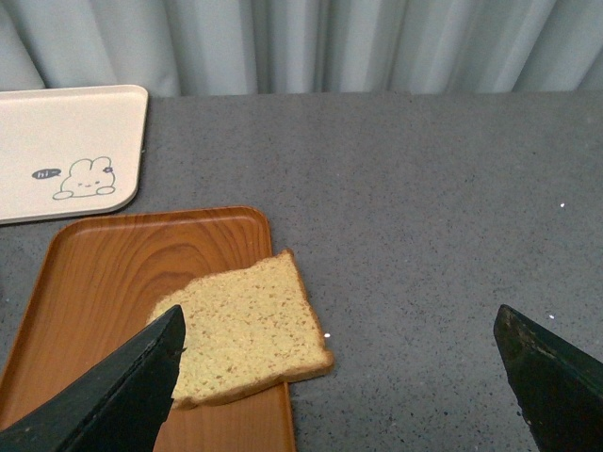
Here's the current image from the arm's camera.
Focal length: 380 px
Straight-line distance, gripper fingertips to the orange tray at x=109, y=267? Measure in meters. Answer in JSON.
Answer: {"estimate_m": 0.330}
